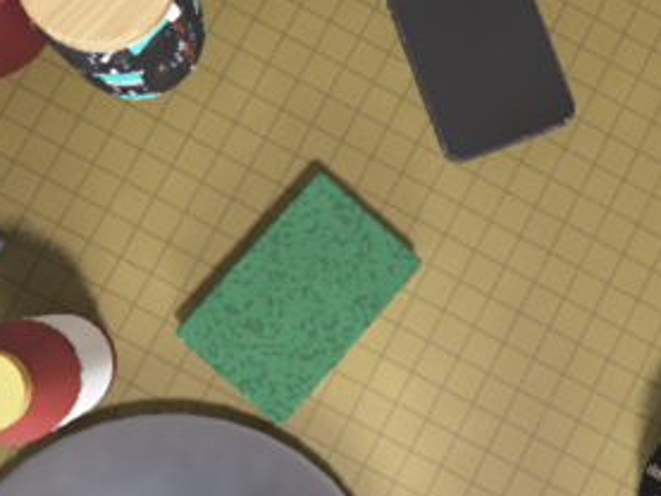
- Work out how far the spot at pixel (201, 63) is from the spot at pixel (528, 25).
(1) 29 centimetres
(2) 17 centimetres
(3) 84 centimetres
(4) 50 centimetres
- (2)
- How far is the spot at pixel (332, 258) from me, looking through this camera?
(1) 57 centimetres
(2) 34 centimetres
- (1)
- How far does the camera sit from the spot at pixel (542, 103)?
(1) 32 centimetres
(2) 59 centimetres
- (2)
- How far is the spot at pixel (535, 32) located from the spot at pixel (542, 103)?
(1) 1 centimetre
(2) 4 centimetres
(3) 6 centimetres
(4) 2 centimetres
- (2)
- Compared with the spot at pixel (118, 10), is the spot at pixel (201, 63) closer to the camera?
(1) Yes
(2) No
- (2)
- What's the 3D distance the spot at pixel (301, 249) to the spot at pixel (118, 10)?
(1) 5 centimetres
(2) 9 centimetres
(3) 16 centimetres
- (3)
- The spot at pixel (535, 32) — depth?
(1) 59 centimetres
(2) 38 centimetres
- (1)
